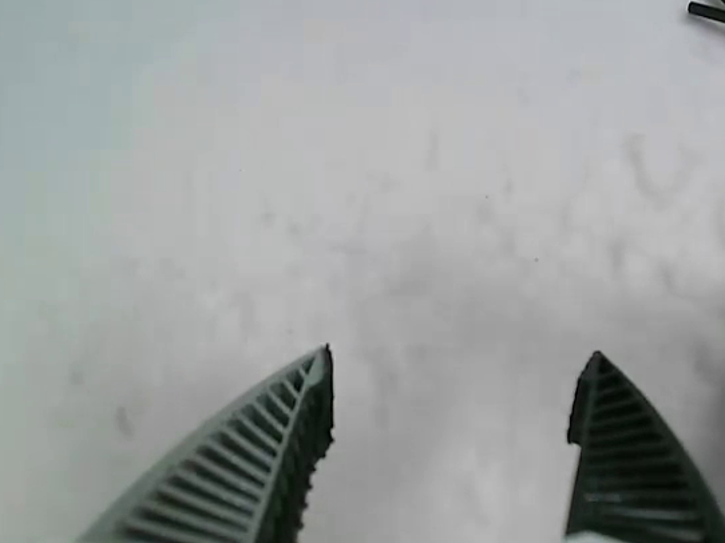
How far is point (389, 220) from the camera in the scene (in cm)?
21.8

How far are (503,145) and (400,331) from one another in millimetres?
83

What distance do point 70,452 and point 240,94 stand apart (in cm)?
16.1

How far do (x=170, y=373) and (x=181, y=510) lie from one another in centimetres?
12.8

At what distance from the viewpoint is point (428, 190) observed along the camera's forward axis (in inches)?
8.72

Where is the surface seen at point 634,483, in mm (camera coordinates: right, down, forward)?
(40, 31, 88)

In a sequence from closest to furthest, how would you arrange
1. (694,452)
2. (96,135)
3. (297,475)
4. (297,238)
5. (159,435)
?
(297,475) < (694,452) < (159,435) < (297,238) < (96,135)

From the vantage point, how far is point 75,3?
334mm

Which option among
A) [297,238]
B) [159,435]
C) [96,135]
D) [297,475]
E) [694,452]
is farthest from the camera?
[96,135]

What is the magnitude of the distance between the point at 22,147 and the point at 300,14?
0.475 feet

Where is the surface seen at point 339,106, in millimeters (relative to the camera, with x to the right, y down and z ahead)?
(-10, -70, 254)

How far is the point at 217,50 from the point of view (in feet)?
0.96

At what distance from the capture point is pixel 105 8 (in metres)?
0.33

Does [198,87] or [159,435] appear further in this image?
[198,87]

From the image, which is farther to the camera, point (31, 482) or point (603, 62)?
point (603, 62)

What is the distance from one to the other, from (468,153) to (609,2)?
95mm

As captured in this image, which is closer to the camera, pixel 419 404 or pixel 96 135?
pixel 419 404

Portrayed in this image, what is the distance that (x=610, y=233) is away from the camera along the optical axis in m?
0.20

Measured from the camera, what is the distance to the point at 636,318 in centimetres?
18.1

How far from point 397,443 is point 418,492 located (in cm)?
1.5

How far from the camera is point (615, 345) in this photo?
179 mm

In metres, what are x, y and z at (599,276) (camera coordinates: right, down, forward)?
(0.075, 0.001, 0.190)

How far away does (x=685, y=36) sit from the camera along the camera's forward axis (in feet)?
0.76
